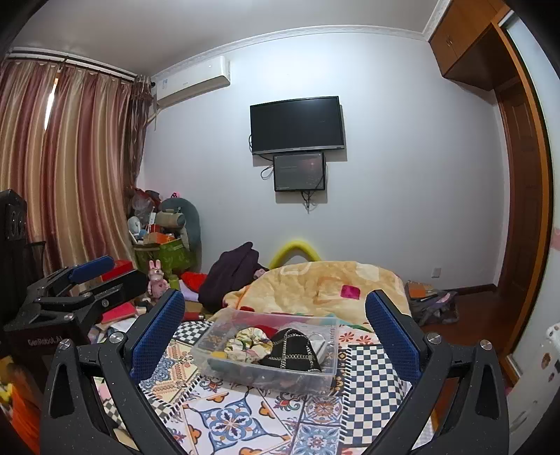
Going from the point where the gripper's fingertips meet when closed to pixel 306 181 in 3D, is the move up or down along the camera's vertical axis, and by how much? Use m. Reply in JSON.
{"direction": "up", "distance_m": 0.419}

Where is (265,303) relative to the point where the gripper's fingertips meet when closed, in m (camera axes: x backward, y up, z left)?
(-0.740, -0.262, 0.038)

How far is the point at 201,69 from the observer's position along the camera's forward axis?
1538 mm

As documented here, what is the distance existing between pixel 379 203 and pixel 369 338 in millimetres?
1327

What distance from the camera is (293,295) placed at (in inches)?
35.91

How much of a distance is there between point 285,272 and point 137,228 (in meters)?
1.587

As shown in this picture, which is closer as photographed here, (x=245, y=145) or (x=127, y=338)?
(x=127, y=338)

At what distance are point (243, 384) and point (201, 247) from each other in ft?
5.975

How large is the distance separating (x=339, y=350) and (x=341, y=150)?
58.59 inches

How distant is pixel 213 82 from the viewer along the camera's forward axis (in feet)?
5.212

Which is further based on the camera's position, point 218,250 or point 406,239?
point 218,250

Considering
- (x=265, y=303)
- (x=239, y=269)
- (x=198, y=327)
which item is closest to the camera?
(x=198, y=327)

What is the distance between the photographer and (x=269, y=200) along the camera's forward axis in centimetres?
176.9

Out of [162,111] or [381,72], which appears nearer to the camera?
[381,72]

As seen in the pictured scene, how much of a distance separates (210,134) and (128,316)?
1633mm

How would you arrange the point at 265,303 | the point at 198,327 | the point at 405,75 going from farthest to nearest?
the point at 405,75
the point at 265,303
the point at 198,327

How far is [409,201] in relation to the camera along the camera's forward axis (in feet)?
4.800

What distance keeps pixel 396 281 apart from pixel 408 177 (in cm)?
99.5

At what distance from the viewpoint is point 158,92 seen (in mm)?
1707

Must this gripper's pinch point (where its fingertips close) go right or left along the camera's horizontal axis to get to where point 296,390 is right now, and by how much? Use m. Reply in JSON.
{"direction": "right", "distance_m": 0.038}

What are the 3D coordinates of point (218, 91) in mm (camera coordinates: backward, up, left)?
(-1684, 1328, 518)

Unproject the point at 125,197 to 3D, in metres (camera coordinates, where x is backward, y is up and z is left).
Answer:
(-1.816, 0.351, 1.509)

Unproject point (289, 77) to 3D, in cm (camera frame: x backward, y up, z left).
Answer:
(-150.2, 131.6, -13.7)

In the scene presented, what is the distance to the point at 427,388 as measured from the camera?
0.136 ft

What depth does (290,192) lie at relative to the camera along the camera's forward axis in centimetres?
171.2

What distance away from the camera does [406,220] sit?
1499 millimetres

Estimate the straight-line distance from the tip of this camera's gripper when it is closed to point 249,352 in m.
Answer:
0.263
